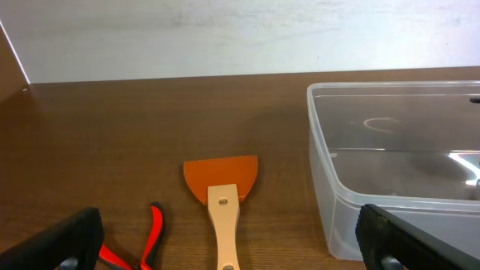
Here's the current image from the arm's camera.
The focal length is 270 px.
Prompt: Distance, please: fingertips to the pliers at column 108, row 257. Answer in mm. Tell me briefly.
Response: Looks like 216 millimetres.

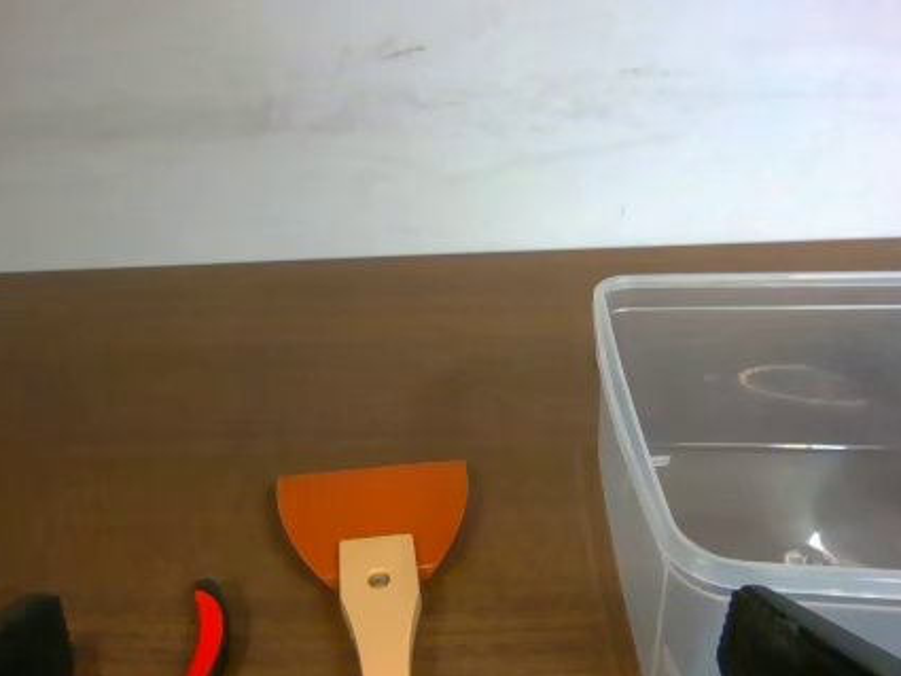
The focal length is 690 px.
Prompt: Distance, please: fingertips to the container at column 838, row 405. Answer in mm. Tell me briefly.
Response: Looks like 332 millimetres.

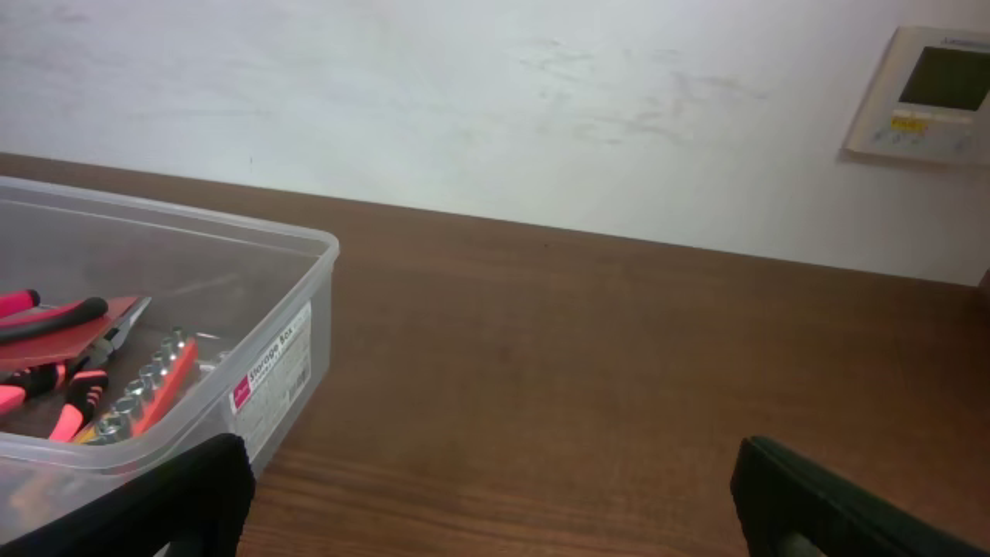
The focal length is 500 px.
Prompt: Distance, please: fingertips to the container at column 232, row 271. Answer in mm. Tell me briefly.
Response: Looks like 305 millimetres.

